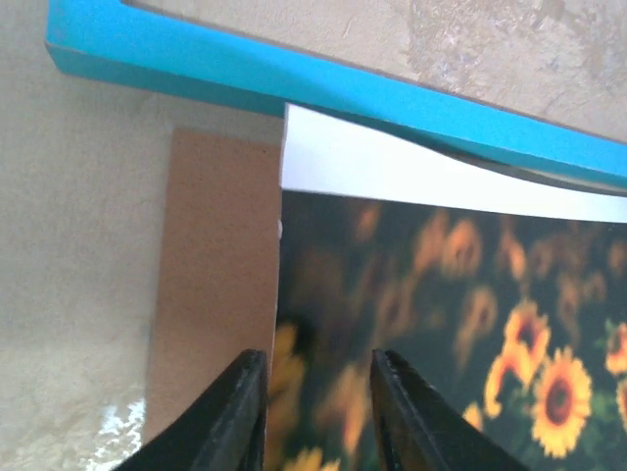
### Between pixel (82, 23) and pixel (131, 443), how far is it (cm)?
~14.6 cm

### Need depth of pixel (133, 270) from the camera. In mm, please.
~142 mm

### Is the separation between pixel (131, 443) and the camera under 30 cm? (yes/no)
yes

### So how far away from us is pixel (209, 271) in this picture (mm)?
~149 mm

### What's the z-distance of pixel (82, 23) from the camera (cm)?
~12.3 cm

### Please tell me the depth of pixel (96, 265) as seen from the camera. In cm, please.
~13.7 cm

